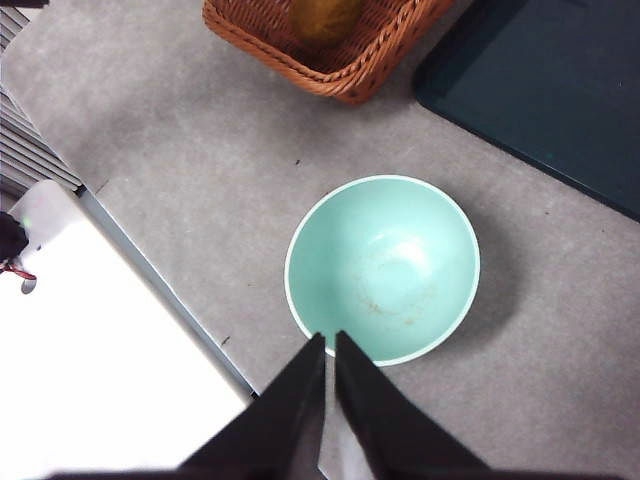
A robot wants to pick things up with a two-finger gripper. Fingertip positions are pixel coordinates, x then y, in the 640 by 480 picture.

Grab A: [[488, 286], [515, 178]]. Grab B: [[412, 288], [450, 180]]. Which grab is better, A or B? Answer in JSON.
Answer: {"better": "B", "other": "finger_hits_object"}

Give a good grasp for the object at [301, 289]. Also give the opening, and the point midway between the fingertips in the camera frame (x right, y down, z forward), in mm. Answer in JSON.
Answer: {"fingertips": [[366, 268], [386, 168]], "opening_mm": 77, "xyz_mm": [35, -15, 318]}

